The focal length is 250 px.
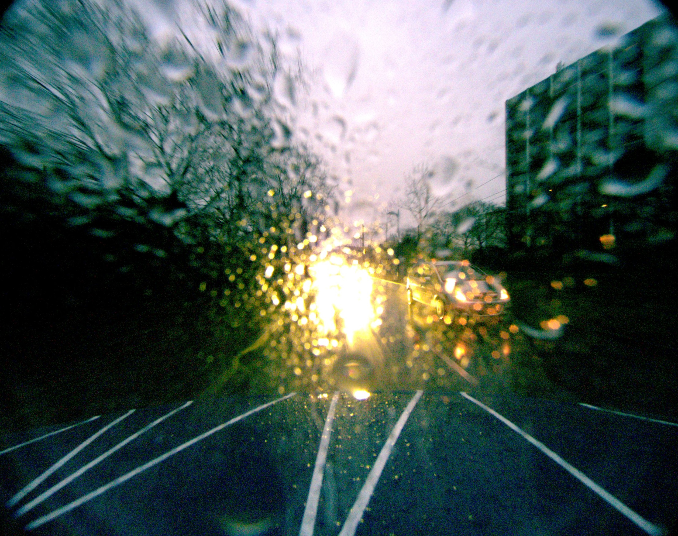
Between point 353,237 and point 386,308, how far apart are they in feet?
160

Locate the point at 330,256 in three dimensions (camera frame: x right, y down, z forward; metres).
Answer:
(-0.53, -0.71, 15.02)

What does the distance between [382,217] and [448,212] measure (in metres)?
31.4

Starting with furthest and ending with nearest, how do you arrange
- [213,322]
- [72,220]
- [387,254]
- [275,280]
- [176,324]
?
[387,254] → [275,280] → [72,220] → [213,322] → [176,324]

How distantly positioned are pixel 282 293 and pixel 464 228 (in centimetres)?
3823

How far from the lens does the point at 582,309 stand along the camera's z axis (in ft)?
24.4

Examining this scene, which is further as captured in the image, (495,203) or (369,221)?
(495,203)

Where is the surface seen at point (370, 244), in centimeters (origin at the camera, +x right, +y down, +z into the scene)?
(474, -365, 3752)

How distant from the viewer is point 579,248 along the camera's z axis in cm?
2945

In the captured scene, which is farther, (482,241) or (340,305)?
(482,241)

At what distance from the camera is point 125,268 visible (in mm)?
6760

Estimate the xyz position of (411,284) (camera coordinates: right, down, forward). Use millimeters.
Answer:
(2607, 586, 8824)

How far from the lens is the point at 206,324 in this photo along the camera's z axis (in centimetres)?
591

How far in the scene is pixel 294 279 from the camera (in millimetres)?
21355

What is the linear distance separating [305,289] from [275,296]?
4.91 m

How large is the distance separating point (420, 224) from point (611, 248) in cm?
2470

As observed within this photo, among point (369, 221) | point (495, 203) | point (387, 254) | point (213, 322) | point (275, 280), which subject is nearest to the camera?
point (213, 322)

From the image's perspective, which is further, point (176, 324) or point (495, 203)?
point (495, 203)

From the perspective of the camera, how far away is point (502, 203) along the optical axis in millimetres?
41443

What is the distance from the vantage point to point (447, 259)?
55.3 m

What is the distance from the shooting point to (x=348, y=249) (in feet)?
220

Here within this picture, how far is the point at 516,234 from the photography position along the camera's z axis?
134ft

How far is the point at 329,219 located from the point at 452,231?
27.6m
